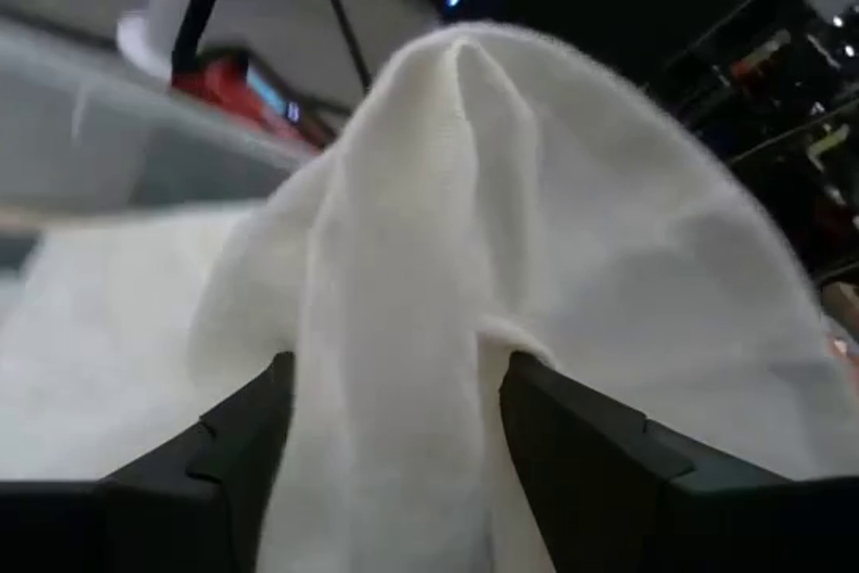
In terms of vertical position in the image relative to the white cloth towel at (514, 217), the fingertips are further down.
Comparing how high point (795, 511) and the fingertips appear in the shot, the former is lower.
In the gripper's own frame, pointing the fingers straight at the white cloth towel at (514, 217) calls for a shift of 0.025 metres right and 0.032 metres up.
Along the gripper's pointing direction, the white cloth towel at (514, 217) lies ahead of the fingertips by 0.016 metres.
